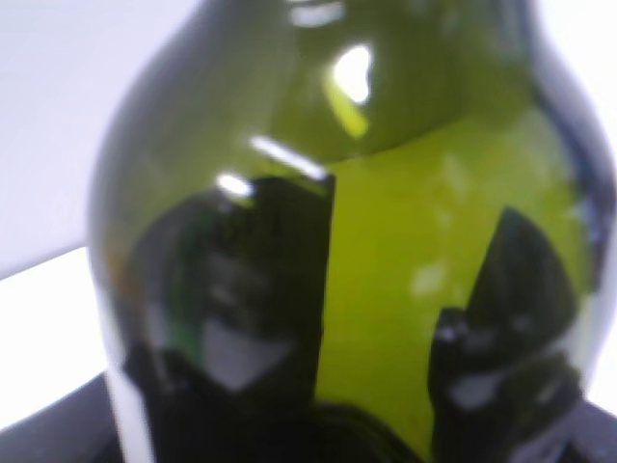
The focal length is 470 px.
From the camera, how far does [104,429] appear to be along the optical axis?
6.9 cm

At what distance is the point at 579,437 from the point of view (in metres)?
0.07

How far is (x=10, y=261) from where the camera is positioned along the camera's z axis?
0.893ft

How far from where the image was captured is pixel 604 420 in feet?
0.23

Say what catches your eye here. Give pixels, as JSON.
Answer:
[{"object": "green glass", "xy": [240, 96]}]

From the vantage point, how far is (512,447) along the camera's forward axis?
0.08m

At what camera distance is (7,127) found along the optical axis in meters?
0.26

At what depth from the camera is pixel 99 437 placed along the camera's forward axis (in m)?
0.07

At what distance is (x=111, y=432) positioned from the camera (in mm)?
68
